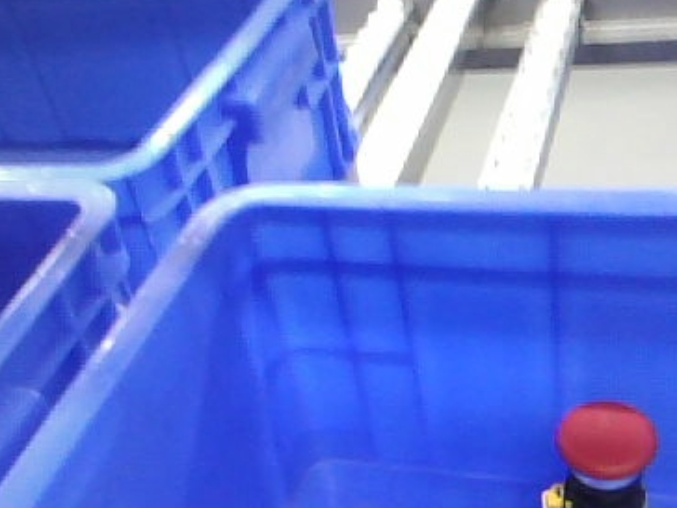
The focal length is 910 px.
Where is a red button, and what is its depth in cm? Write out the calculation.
Position in the image: (605, 438)
Edges: (557, 441), (657, 441)
Size in the image = 657 - 557 = 100 px
Actual size ≈ 3.7 cm
Distance from the camera = focal length * actual size / size in the image = 910 * 3.7 / 100 = 33.7 cm
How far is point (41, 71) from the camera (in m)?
0.718
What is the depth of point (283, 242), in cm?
37.0
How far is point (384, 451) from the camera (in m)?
0.439
